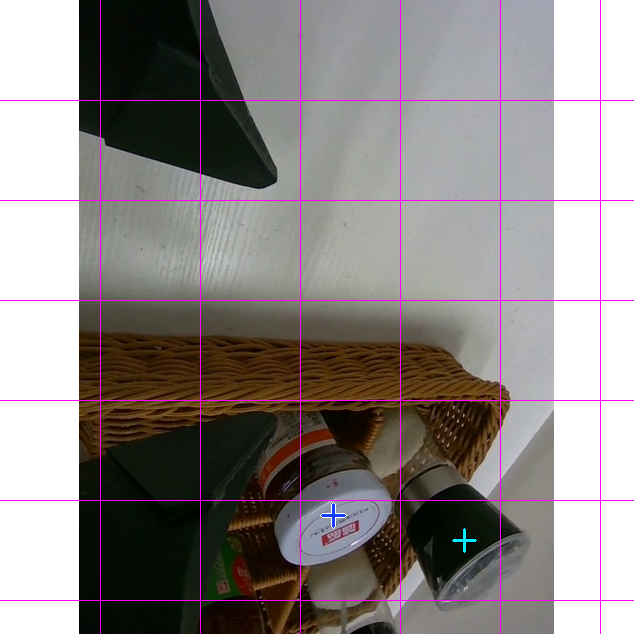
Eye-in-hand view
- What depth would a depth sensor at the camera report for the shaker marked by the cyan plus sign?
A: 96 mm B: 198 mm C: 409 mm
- B: 198 mm
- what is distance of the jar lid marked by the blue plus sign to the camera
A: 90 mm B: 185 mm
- B: 185 mm
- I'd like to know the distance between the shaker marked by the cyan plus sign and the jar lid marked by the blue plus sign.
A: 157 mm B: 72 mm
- B: 72 mm
